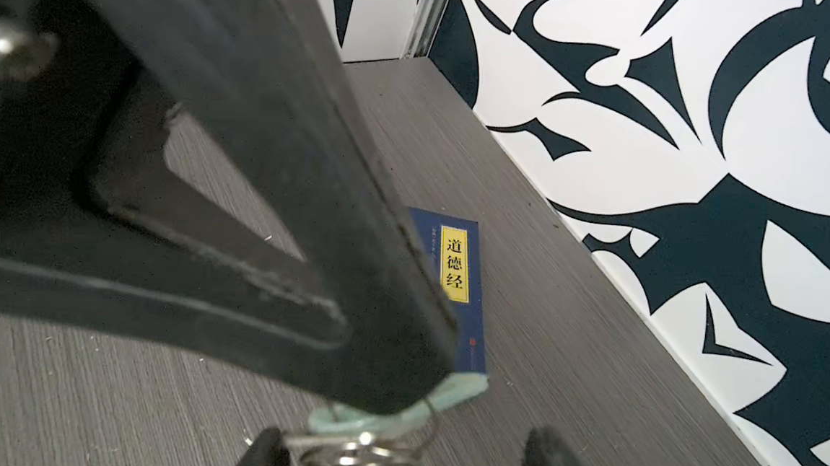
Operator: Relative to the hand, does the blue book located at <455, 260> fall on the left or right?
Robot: Pretty sure it's right.
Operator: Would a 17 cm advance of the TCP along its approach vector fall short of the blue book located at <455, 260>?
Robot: Yes.
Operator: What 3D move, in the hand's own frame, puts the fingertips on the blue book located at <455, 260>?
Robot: Shift 5.1 cm to the right, 22.8 cm down and 36.7 cm forward.
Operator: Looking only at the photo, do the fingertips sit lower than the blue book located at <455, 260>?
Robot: Yes.
